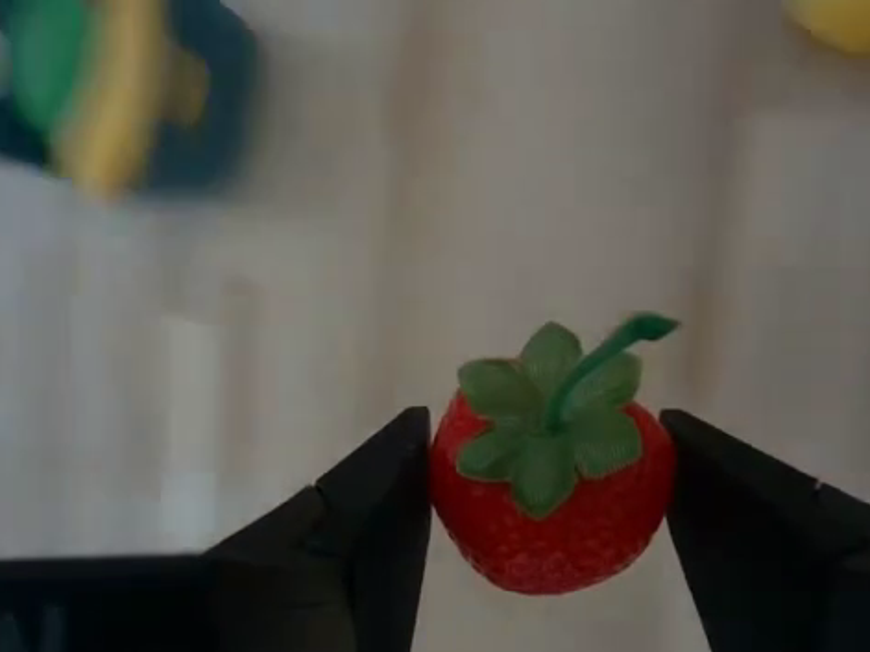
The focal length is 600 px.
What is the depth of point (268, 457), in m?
0.29
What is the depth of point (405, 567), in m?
0.08
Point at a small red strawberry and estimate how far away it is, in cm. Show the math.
Location: (553, 453)
Endpoints: (551, 594), (554, 324)
Size in the image = √((554 − 551)² + (594 − 324)²) = 270 px
Real size ≈ 4.0 cm
Distance = focal length × real size ÷ size in the image = 600 × 4.0 ÷ 270 = 8.9 cm
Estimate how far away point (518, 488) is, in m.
0.08
